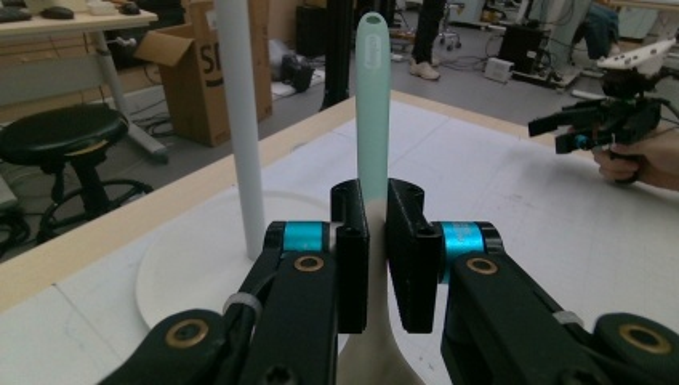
Distance of the utensil at column 372, row 97 from the lens? Reply in plain English.
Answer: Roughly 0.12 m.
i need the depth for the tall pole at column 241, row 121
Reply in plain English.
Answer: The tall pole at column 241, row 121 sits about 0.24 m away.
Looking at this photo, what's the depth of point column 481, row 20? Reply in plain English.
Answer: Looks like 4.82 m.
Can you tell how far point column 548, row 220 is from the camera? Reply in plain English.
Answer: It's about 0.41 m away.
